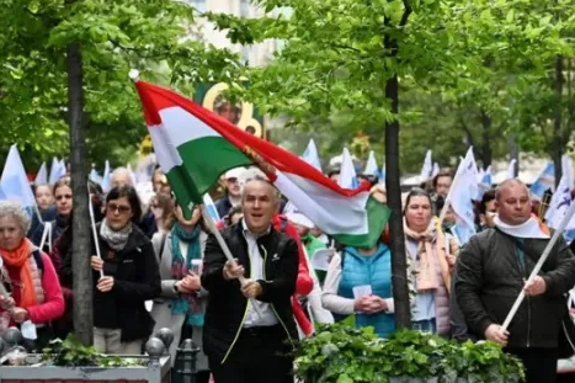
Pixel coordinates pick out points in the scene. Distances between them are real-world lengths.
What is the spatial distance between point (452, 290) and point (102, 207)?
5169mm

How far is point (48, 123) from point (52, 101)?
92cm

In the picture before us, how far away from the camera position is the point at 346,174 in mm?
21872

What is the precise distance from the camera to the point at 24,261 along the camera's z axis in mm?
12126

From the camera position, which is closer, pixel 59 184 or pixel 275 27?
pixel 275 27

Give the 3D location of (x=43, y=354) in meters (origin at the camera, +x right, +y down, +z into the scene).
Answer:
(-1.27, 0.85, 10.26)

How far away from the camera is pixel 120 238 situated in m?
13.2

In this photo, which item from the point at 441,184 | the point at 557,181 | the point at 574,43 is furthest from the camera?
the point at 557,181

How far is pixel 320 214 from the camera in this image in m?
10.7

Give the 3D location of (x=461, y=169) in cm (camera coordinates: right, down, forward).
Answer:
(153, -19, 1727)

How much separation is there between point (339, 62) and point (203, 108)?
935mm

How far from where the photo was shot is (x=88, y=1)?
36.1 feet

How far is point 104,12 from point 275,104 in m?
1.17

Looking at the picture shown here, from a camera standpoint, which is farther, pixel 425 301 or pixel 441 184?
pixel 441 184

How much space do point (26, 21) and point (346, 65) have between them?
1.83m

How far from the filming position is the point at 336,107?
36.8 feet

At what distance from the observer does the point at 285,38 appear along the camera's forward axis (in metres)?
11.6

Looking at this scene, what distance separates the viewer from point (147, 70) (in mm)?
12513

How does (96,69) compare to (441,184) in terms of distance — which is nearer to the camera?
(96,69)

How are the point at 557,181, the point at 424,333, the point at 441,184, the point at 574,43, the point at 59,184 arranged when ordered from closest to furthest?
1. the point at 424,333
2. the point at 574,43
3. the point at 59,184
4. the point at 441,184
5. the point at 557,181

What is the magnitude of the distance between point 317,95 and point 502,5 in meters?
1.39

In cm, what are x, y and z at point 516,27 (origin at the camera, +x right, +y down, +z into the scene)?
(133, -95, 1141)

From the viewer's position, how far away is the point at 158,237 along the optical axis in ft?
47.3
